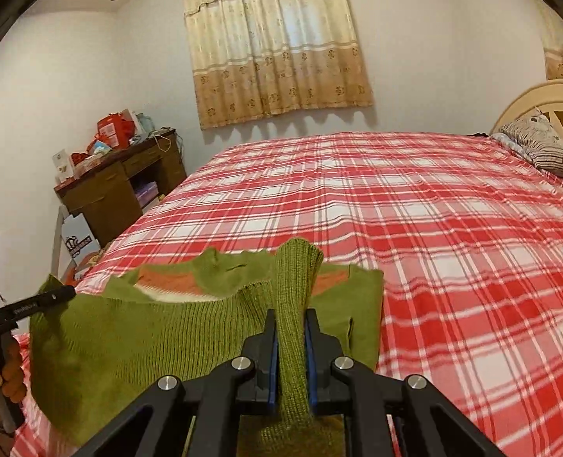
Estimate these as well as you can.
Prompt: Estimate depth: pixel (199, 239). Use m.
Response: Approximately 0.447 metres

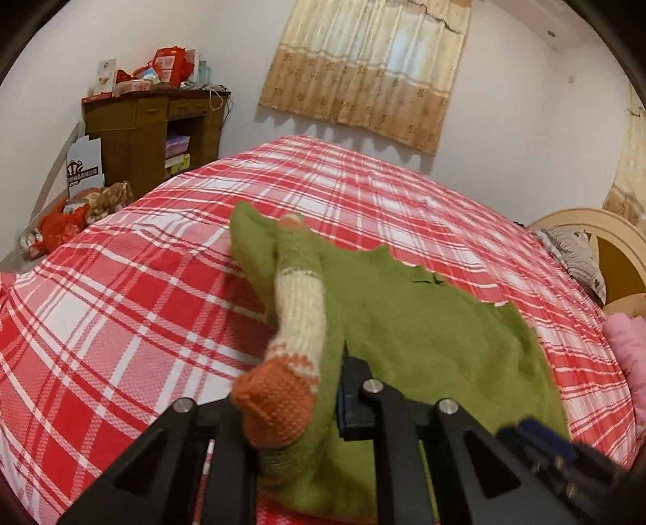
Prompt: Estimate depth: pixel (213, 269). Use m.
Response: Approximately 0.214 metres

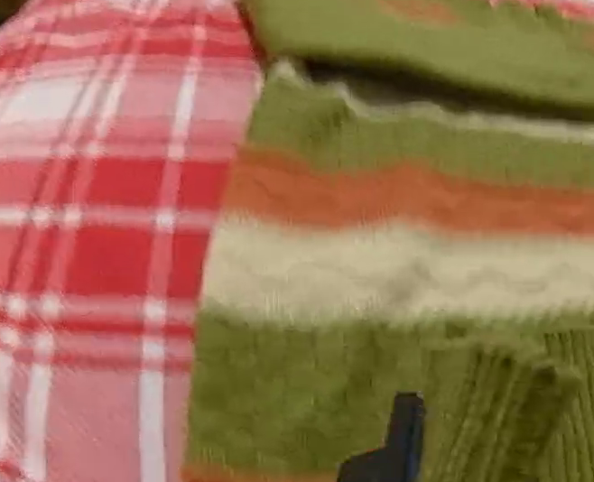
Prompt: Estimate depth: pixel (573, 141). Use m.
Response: Approximately 0.259 metres

